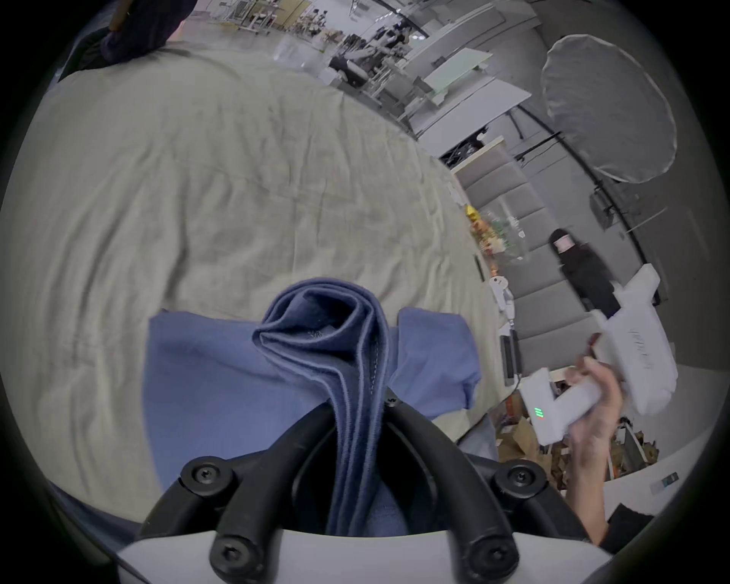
Q1. Taking depth into account, what's the distance between the point at x=203, y=248 and the point at x=465, y=292?
Options: 29.3 centimetres | 94.8 centimetres | 52.7 centimetres | 170.4 centimetres
A1. 52.7 centimetres

Q2. Taking depth into account, what's the distance between the point at x=362, y=207 and the point at x=503, y=289?
Options: 59.1 centimetres | 38.2 centimetres | 24.7 centimetres | 91.6 centimetres
A2. 59.1 centimetres

Q3. Taking depth into account, what's the distance between the point at x=418, y=331 and the point at x=232, y=335?
Options: 12.9 centimetres | 24.7 centimetres
A3. 24.7 centimetres

